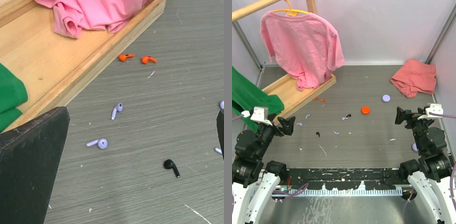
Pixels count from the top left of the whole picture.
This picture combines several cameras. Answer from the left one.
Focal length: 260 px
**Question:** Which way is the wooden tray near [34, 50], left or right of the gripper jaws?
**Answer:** Easy: left.

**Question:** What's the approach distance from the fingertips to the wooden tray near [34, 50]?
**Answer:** 28.3 centimeters forward.

